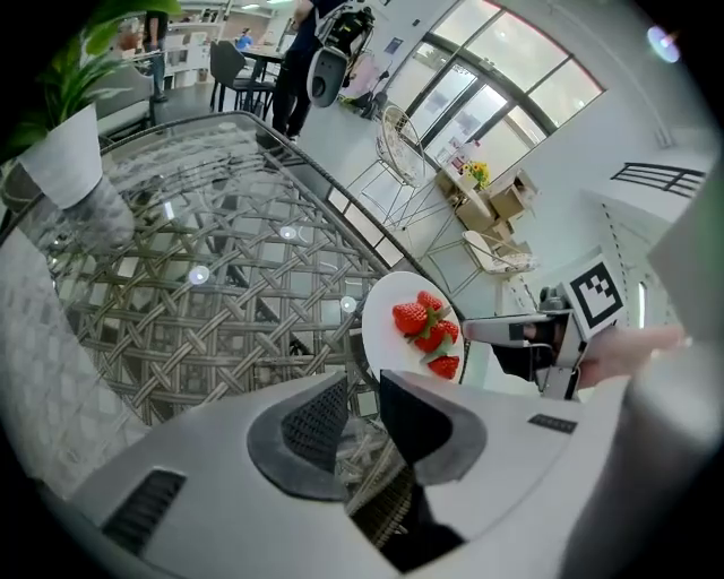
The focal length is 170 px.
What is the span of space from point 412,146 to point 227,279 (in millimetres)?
4663

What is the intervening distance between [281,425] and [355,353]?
0.108m

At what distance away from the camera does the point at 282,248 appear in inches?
6.28

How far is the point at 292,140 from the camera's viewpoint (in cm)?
121.2

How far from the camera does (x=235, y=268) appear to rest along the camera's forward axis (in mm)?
129

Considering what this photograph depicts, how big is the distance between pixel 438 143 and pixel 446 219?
8.171 feet

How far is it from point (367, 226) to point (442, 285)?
1393 millimetres

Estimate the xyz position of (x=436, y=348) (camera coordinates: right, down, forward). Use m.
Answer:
(0.074, 0.064, 0.165)

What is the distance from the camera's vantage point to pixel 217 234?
129mm

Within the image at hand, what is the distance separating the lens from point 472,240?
3.333 ft

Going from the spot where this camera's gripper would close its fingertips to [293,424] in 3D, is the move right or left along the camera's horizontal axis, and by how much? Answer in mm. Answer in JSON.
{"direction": "left", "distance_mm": 37}

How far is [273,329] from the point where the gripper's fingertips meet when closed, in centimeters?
8.7

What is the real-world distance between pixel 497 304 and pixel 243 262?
291.9cm

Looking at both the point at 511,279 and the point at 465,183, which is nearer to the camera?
the point at 465,183

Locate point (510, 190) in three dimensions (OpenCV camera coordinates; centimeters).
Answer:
(230.9, -154.7, 199.6)

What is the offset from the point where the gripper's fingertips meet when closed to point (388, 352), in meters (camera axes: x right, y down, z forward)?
(0.014, 0.006, 0.043)

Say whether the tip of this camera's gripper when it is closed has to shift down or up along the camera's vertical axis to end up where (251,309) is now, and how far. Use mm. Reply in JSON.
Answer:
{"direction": "up", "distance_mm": 36}

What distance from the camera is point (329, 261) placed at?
7.13 inches

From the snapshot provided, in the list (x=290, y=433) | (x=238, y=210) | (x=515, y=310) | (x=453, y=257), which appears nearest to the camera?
(x=290, y=433)

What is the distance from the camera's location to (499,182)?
2476mm

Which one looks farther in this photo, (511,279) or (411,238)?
(511,279)

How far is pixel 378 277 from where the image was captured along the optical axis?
8.00 inches

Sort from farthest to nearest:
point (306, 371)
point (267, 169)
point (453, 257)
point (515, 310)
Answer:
point (515, 310), point (453, 257), point (267, 169), point (306, 371)

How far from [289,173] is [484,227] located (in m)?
3.262

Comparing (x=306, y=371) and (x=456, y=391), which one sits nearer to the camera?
(x=456, y=391)

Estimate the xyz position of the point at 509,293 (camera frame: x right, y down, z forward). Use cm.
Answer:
(312.1, 11.8, 304.5)

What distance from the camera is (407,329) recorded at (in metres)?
0.164
